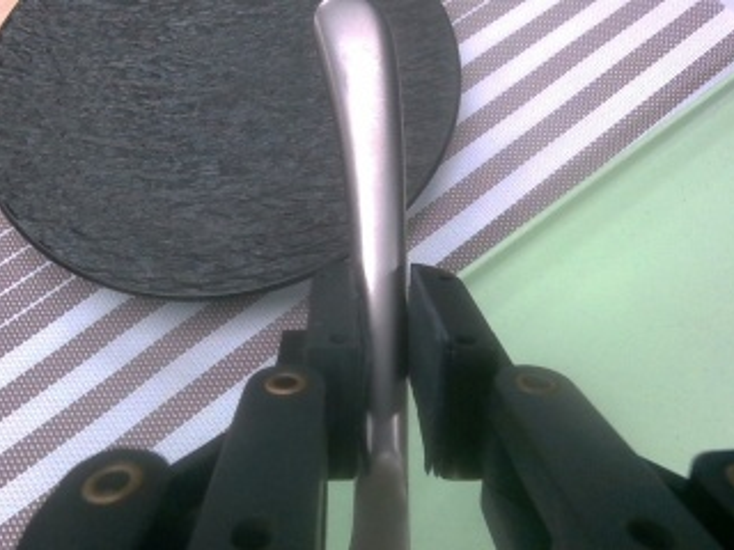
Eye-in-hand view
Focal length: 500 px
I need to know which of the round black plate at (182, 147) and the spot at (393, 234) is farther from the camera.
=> It's the round black plate at (182, 147).
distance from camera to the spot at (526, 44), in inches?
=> About 9.7 in from the camera.
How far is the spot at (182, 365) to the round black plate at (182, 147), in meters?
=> Approximately 0.094 m.
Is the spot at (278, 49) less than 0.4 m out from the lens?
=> yes
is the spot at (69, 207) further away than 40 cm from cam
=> no
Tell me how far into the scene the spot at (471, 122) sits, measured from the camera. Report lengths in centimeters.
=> Somewhere near 23.1 cm.
